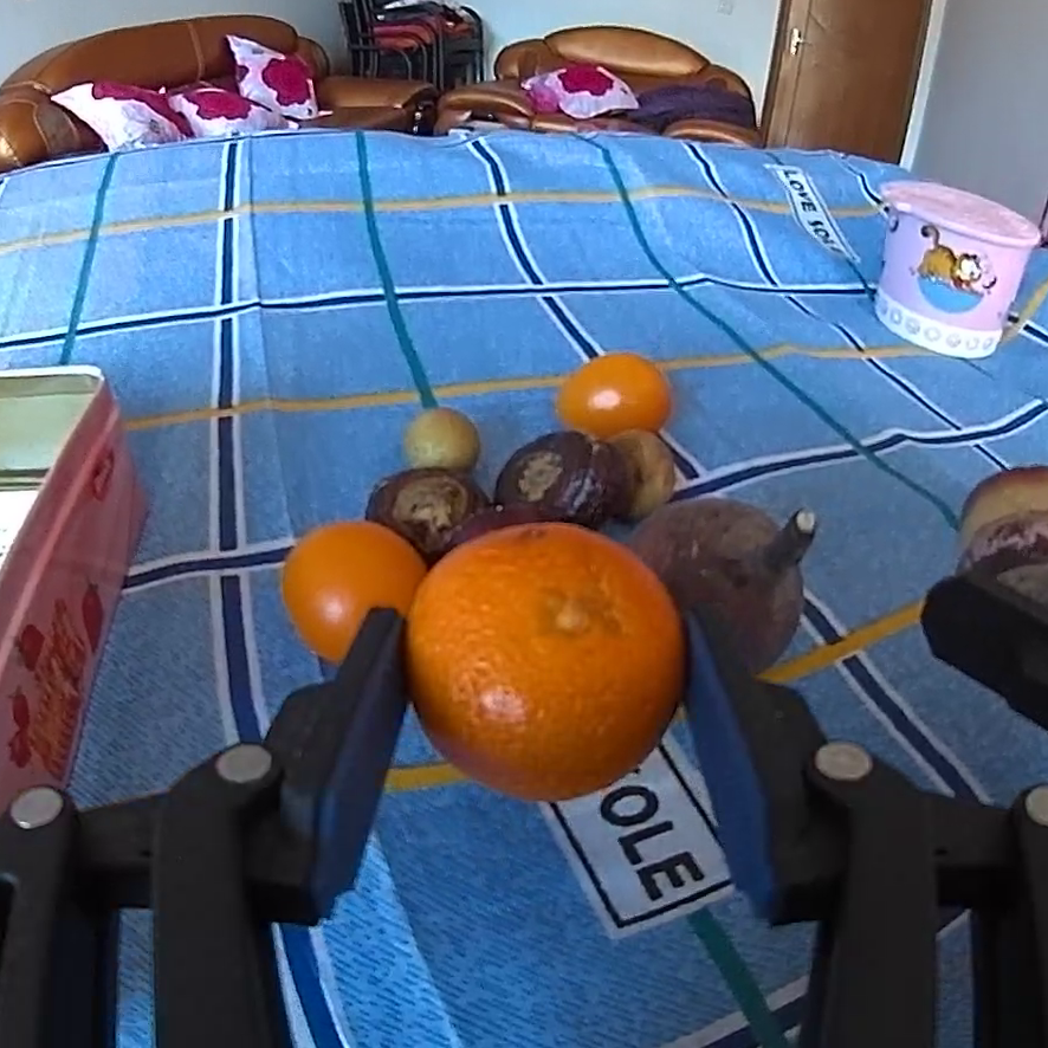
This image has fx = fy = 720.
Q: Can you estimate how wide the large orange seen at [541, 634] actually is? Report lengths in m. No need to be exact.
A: About 0.04 m
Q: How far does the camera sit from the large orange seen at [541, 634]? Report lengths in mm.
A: About 102 mm
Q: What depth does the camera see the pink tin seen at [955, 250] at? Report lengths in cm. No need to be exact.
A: About 35 cm
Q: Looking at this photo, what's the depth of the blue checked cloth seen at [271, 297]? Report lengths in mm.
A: About 319 mm
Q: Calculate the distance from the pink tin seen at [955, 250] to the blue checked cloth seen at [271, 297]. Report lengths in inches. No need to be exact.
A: About 14 in
